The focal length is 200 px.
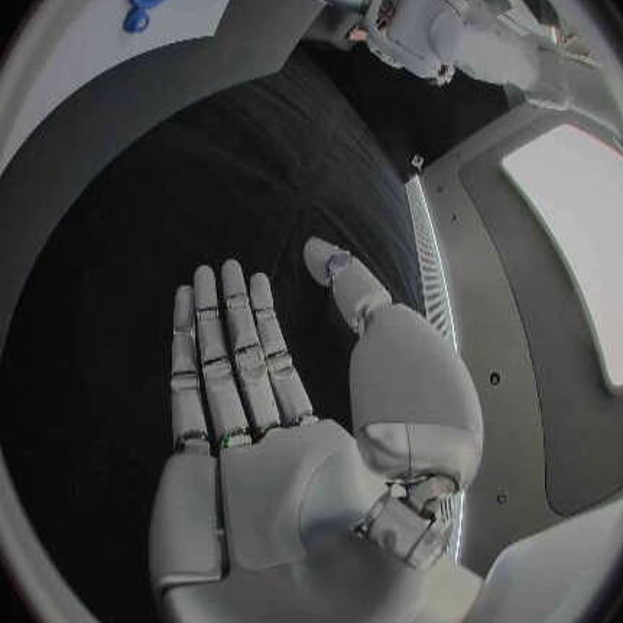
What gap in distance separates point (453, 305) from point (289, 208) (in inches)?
62.98

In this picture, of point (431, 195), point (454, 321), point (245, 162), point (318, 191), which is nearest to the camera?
point (245, 162)

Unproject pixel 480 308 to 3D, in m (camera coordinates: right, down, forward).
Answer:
(1.429, -0.017, 1.262)

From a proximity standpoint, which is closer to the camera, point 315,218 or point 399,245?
point 315,218

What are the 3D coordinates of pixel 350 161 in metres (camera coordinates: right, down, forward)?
(0.316, -0.995, 1.396)

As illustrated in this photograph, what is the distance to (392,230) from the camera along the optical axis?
160.7 cm

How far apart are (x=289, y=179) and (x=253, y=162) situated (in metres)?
0.20

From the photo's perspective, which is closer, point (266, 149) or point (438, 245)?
point (266, 149)

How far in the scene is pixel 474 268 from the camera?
4.600 feet

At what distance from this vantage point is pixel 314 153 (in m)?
1.07

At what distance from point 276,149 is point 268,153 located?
80 mm

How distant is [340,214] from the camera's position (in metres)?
1.08

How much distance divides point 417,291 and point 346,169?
1079 mm

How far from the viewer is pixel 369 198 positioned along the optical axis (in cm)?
143.3

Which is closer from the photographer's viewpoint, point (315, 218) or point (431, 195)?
point (315, 218)

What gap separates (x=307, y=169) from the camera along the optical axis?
38.57 inches

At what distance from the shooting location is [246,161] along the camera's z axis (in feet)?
2.33

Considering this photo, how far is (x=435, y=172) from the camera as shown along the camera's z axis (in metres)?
2.24

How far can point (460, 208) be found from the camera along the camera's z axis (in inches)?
67.64

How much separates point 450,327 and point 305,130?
1.71m

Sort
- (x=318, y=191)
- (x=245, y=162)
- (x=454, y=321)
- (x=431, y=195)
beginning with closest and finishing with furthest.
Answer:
(x=245, y=162) → (x=318, y=191) → (x=454, y=321) → (x=431, y=195)

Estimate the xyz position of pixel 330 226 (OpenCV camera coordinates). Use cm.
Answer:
(9.8, -36.2, 98.5)

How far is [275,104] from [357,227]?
845 mm
